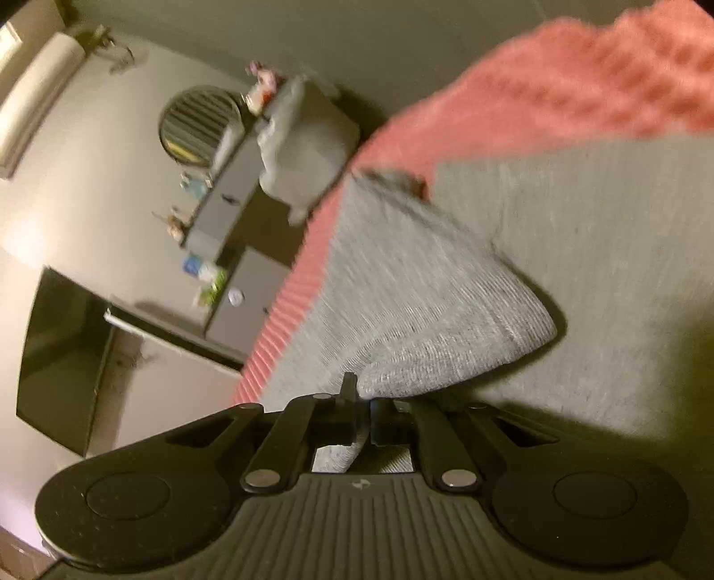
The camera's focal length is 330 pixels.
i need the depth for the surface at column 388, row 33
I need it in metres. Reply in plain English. The surface at column 388, row 33 sits 0.860 metres from the camera.
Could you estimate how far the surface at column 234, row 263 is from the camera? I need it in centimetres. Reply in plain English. Seen from the camera, the surface at column 234, row 263 lies at a depth of 134.9 centimetres.
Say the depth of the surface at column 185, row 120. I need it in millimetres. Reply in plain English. Along the camera's viewing axis, the surface at column 185, row 120 is 1442 millimetres out.
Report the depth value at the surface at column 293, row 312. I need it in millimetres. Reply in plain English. Relative to the camera, the surface at column 293, row 312 sits at a depth of 429 millimetres.
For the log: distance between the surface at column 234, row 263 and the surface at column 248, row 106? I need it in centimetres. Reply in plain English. The real-world distance between the surface at column 234, row 263 and the surface at column 248, row 106 is approximately 91.4 centimetres.
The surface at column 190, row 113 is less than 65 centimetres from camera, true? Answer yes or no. no
